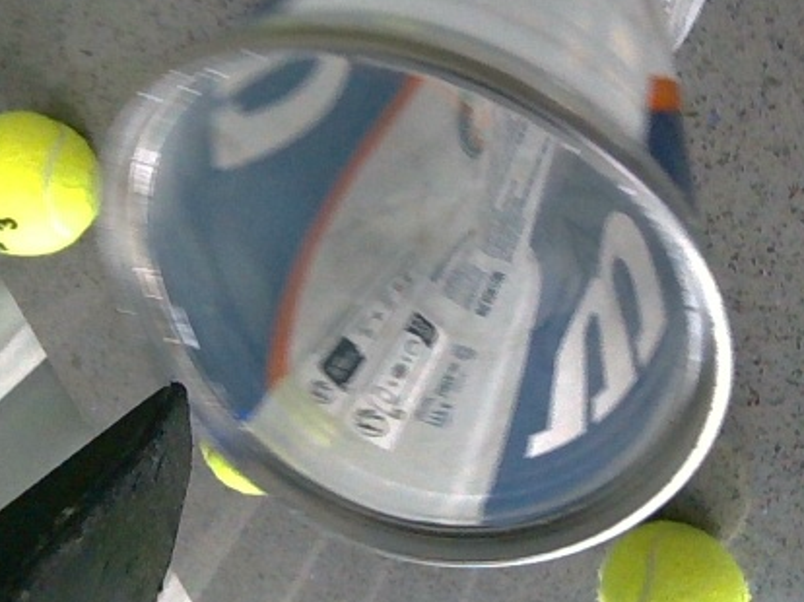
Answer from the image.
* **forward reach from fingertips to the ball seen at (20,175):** 243 mm
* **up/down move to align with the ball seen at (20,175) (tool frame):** 74 mm down
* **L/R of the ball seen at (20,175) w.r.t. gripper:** Left
